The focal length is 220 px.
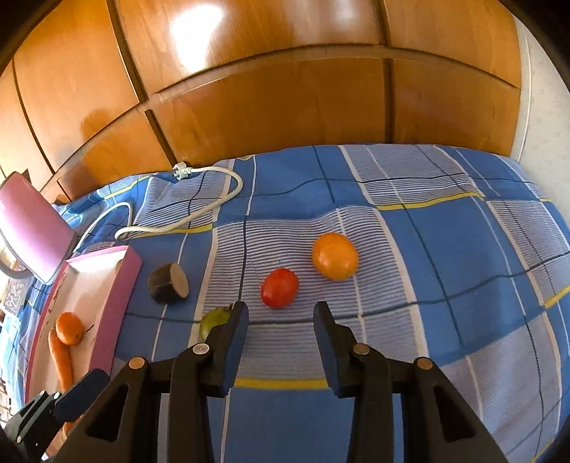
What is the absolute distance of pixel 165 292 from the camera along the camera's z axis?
6.56 inches

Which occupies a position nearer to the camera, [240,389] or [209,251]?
[240,389]

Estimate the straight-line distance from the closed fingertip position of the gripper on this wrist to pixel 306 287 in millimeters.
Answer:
45

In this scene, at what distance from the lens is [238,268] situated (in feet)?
0.645

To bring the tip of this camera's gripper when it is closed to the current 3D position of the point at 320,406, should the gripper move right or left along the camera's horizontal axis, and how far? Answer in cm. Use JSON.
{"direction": "right", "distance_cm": 2.5}

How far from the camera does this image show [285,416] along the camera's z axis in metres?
0.109

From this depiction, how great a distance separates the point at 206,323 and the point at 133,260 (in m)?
0.145

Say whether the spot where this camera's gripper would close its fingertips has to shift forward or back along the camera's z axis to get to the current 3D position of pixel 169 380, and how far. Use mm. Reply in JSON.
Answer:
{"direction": "back", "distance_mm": 68}

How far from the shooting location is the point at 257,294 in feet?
0.576

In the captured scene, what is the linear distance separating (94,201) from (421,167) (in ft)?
2.085

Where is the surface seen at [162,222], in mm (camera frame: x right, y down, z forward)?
(-148, -34, 249)

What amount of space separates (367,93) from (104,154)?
19.73 inches

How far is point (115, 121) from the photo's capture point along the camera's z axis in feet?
0.881

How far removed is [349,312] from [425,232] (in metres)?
0.111

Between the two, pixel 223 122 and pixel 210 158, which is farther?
pixel 210 158

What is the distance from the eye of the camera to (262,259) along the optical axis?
19.5 cm

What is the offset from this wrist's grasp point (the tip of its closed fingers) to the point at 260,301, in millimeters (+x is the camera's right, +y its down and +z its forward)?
(-16, 6, 41)

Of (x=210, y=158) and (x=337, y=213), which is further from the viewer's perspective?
(x=210, y=158)

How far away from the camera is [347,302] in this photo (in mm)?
154

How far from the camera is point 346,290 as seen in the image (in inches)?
6.31

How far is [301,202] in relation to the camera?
229 millimetres

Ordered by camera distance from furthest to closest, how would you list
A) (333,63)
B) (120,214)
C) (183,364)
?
(120,214) → (333,63) → (183,364)

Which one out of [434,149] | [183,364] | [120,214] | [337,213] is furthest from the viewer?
[120,214]

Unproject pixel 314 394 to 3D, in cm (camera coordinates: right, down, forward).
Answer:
(2.2, 9.3, 11.6)

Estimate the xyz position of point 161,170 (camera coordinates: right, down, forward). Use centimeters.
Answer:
(-22.6, -15.1, 35.9)

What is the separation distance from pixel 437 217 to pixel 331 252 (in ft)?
0.431

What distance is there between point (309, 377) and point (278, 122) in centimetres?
33.3
